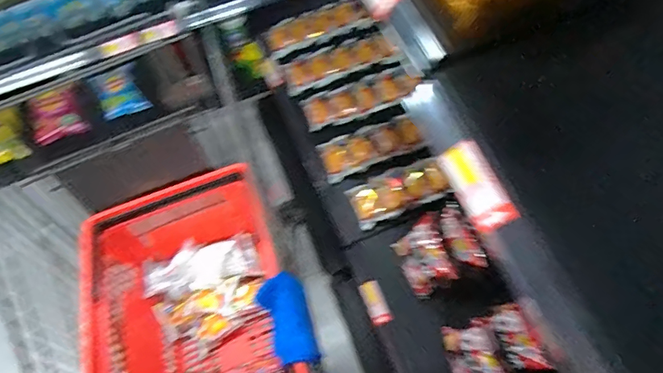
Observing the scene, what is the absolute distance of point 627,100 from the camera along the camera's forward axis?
0.492 meters

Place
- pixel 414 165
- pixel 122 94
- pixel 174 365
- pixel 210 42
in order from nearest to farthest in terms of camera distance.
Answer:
pixel 210 42 → pixel 174 365 → pixel 414 165 → pixel 122 94

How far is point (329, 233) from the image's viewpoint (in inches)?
53.63

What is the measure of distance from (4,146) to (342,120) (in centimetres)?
109.1

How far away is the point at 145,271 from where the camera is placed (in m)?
0.920

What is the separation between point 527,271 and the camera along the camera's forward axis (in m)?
0.561

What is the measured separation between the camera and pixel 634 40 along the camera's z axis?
1.558ft

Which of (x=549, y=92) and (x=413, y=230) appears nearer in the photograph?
(x=549, y=92)

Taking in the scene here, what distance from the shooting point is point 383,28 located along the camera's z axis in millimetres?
1197

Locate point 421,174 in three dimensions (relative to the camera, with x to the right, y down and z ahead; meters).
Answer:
(0.214, -0.029, 1.070)

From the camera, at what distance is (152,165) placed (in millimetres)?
1066

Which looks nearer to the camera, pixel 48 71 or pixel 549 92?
pixel 549 92

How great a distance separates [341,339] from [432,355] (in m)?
0.266

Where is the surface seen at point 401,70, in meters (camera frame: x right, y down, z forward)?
(0.181, -0.300, 1.163)

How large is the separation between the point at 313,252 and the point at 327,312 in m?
0.182

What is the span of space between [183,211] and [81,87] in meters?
0.818

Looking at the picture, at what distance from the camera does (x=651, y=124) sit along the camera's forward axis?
487 mm

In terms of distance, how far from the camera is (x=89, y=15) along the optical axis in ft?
4.249

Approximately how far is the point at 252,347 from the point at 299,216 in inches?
20.76

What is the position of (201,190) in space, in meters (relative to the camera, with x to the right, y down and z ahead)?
(-0.247, 0.008, 0.848)

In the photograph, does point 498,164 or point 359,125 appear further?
point 359,125

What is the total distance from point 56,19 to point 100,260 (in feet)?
2.666

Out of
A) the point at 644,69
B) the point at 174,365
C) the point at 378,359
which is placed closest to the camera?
the point at 644,69
